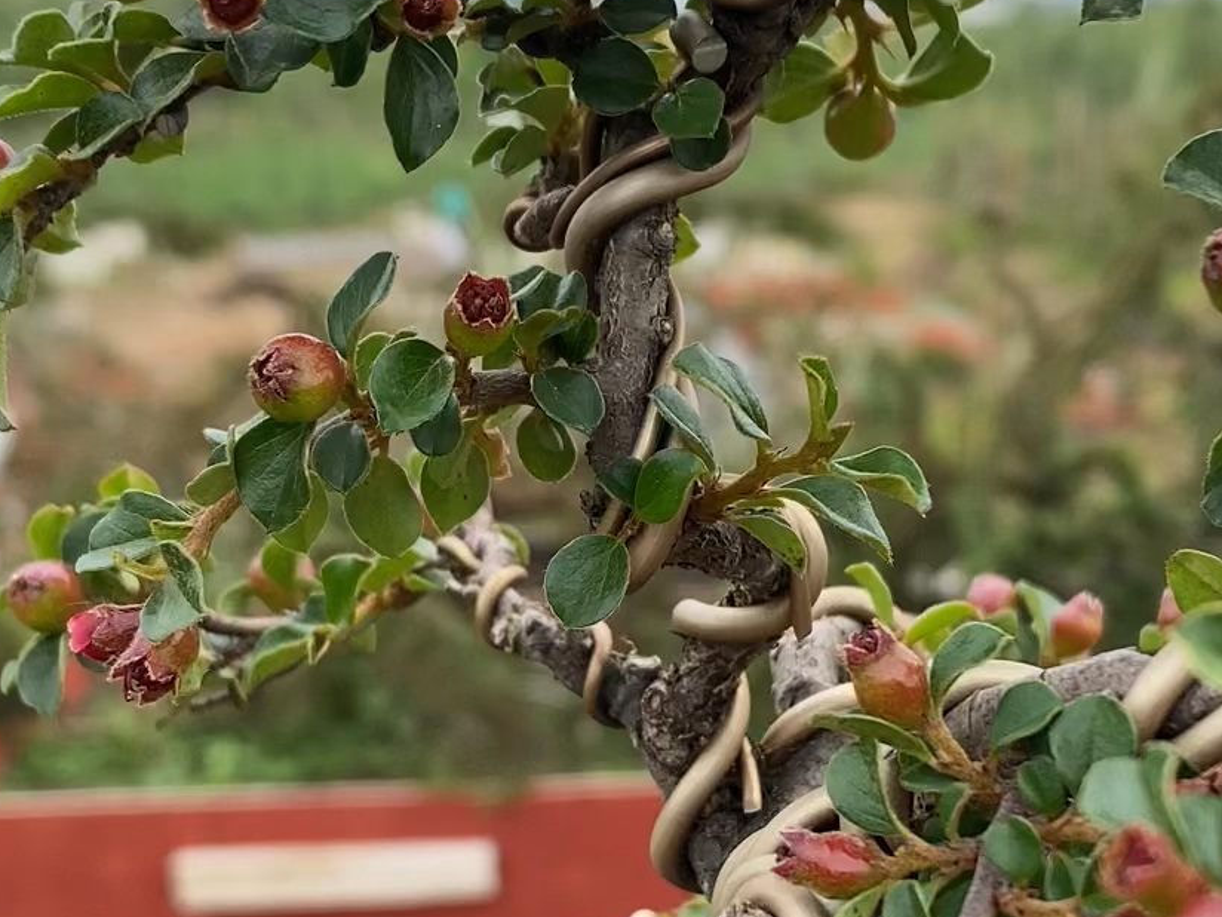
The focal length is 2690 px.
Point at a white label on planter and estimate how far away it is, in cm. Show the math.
Location: (329, 874)
Endpoints: (171, 880), (500, 871)
Span in pixels = sqrt((500 - 171)^2 + (880 - 871)^2) = 329 px
Actual span ≈ 12.0 cm
Distance = focal length * actual span / span in pixels = 2690 * 12.0 / 329 = 98.1 cm
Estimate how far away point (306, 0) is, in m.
0.384
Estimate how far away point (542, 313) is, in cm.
40.4
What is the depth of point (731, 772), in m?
0.444
